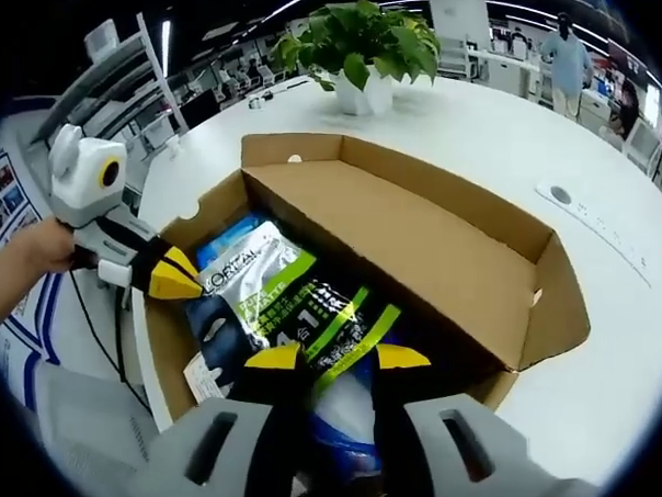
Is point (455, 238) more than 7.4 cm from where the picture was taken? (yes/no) Yes
